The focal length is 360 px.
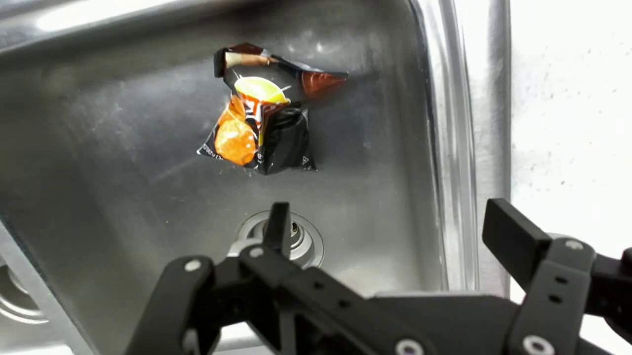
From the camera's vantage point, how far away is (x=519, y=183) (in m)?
0.393

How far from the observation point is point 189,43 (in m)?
0.345

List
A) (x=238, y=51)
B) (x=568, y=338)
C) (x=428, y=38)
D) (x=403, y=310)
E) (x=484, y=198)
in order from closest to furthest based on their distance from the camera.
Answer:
(x=568, y=338)
(x=403, y=310)
(x=428, y=38)
(x=484, y=198)
(x=238, y=51)

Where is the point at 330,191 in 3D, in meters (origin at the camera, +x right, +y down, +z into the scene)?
(0.012, 0.014, 0.406)

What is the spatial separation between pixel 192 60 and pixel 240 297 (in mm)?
299

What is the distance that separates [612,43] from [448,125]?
21.2 cm

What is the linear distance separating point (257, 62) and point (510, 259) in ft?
0.863

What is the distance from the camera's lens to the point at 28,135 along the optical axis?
33.8cm

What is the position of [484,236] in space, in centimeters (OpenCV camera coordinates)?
(7.4, 2.6, 16.2)

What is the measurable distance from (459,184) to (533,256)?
0.472ft

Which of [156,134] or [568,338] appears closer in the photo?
[568,338]

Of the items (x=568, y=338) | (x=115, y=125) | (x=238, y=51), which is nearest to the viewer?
(x=568, y=338)

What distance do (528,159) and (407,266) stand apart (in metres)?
0.181

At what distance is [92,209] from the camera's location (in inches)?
15.93

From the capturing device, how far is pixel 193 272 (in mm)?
104

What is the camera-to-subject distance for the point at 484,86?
0.238m

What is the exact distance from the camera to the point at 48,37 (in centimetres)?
24.9

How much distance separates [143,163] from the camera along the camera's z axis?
40.2 cm

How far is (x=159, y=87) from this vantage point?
364mm

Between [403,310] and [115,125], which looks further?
[115,125]

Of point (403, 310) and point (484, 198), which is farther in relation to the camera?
point (484, 198)

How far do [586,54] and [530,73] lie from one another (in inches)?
1.95

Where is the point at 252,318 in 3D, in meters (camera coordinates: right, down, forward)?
(-0.022, 0.045, 0.116)
